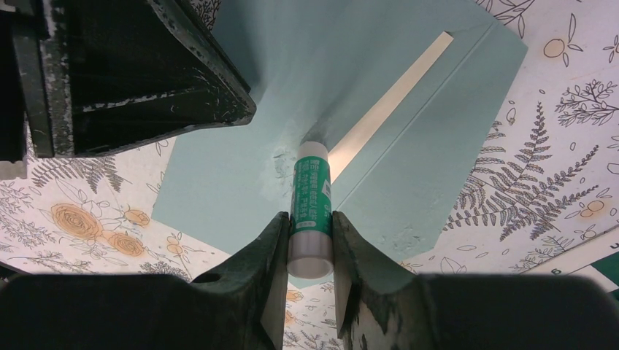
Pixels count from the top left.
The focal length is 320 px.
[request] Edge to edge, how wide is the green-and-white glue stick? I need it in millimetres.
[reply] 18
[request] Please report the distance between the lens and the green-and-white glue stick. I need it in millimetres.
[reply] 143
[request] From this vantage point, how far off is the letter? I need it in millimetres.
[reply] 159
